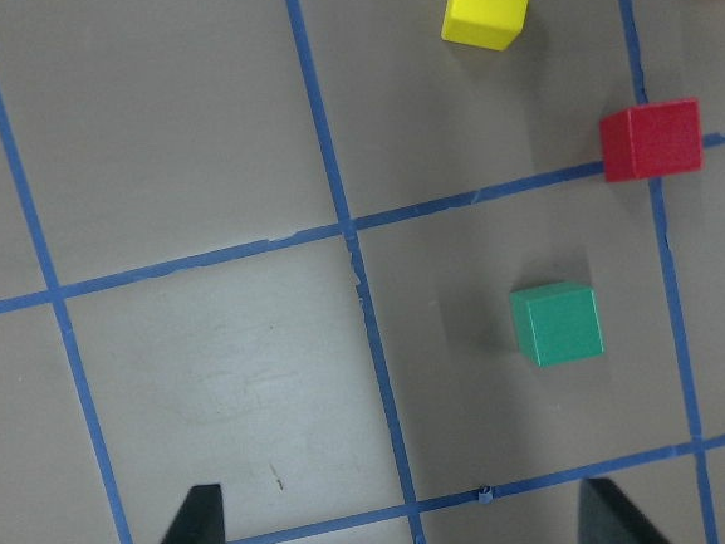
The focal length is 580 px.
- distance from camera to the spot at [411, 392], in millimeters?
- 471 mm
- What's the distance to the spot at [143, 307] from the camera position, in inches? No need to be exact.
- 18 in
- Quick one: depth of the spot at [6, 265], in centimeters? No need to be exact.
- 46 cm
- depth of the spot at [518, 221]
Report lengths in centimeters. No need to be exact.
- 46 cm
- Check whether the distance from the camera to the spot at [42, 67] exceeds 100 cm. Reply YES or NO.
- NO
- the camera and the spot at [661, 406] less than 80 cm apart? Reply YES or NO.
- YES
